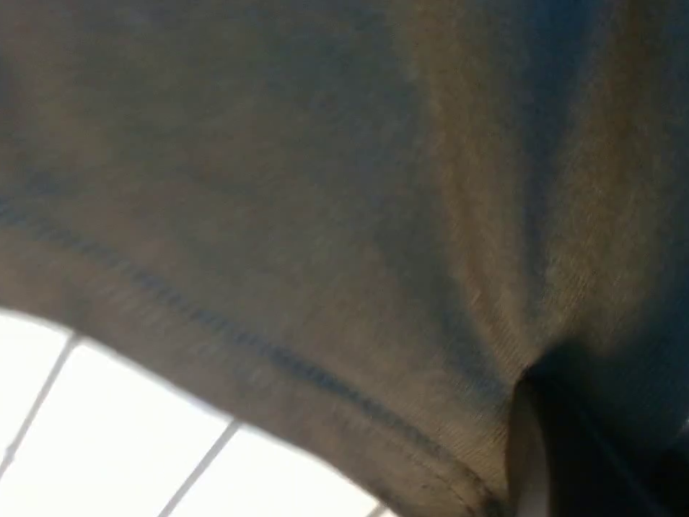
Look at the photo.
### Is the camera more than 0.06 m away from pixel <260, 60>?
Yes.

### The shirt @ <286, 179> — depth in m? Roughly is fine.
Roughly 0.11 m.

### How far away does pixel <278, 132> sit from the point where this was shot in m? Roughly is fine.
That's 0.11 m.

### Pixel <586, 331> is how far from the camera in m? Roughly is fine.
Its depth is about 0.12 m.

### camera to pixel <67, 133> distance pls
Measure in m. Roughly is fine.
Pixel <67, 133> sits about 0.11 m away.

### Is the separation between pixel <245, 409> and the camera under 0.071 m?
No.

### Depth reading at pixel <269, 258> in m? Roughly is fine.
0.12 m.

